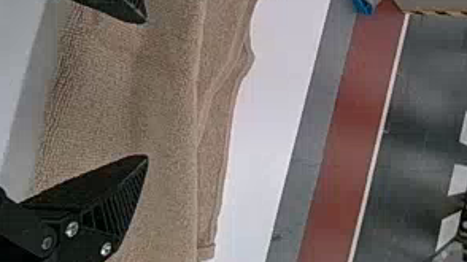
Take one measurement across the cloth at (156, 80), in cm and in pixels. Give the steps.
Real size ≈ 14.9 cm
Opposite edges: (57, 59), (234, 97)
Apparent size = √((234 - 57)² + (97 - 59)²) = 181 px
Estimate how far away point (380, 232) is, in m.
3.34
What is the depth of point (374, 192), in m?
3.01
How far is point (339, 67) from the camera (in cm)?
215.8
